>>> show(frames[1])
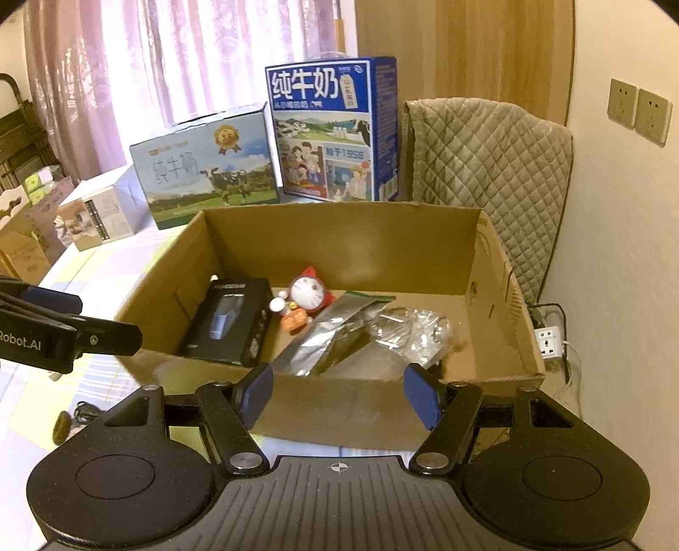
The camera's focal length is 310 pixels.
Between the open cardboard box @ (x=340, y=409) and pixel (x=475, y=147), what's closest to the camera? The open cardboard box @ (x=340, y=409).
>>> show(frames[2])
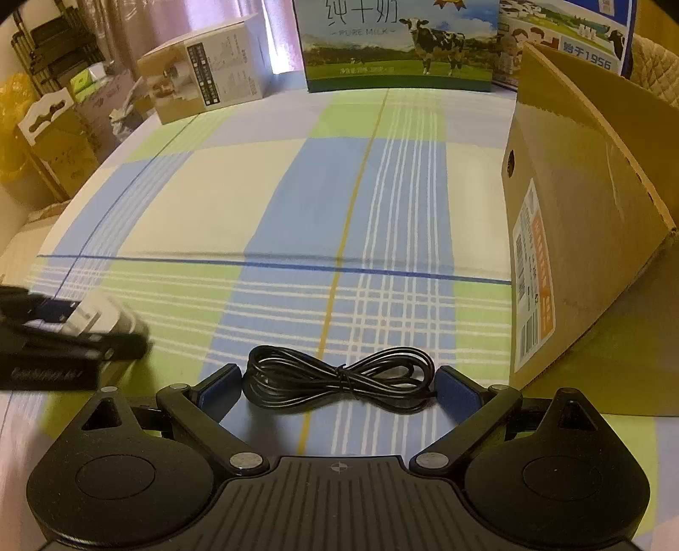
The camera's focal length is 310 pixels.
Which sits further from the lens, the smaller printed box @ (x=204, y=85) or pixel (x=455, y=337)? The smaller printed box @ (x=204, y=85).
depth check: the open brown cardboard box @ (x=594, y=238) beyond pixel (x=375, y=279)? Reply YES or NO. NO.
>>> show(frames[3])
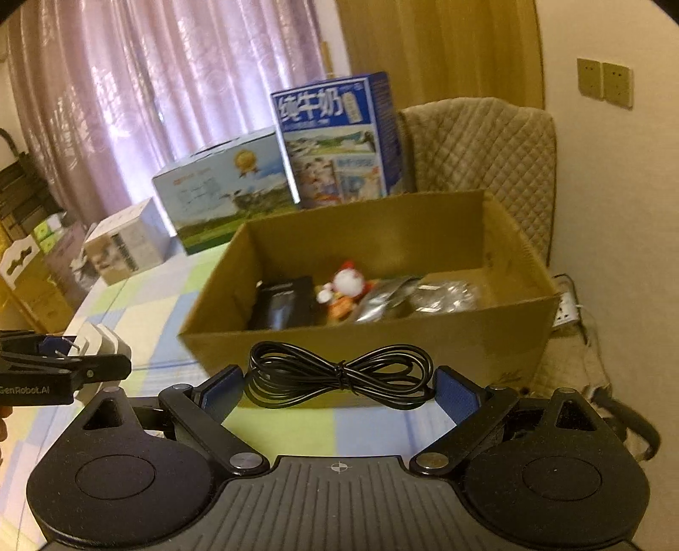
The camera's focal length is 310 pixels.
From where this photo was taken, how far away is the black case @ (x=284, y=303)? 0.402 meters.
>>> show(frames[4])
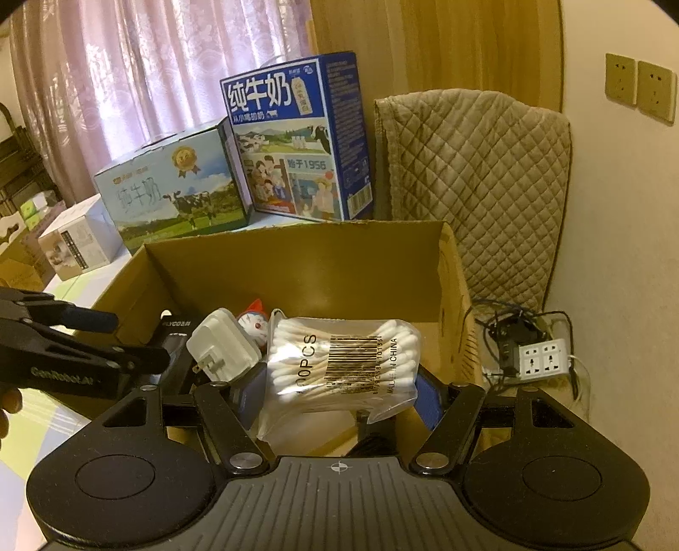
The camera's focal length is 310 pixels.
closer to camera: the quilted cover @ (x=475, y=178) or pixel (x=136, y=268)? Pixel (x=136, y=268).
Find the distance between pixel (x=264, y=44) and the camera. 1.007 meters.
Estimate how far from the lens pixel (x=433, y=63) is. 0.447 meters.
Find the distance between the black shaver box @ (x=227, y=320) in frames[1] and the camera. 0.333 meters.
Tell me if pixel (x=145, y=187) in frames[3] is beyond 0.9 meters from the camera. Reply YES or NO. YES.
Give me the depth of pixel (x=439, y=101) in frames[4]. 0.464 meters.
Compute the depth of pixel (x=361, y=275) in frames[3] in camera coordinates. 0.466 meters.
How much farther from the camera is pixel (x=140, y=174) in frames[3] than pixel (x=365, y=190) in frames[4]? 0.874 meters.
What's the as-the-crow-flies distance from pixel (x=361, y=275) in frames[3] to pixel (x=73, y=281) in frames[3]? 1.282 meters.
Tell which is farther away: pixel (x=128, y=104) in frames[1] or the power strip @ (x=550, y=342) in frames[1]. Pixel (x=128, y=104) in frames[1].
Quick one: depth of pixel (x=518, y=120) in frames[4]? 0.463 meters.
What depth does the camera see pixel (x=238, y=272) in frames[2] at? 0.215 meters.
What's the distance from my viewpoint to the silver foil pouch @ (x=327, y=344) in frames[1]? 0.287 meters.
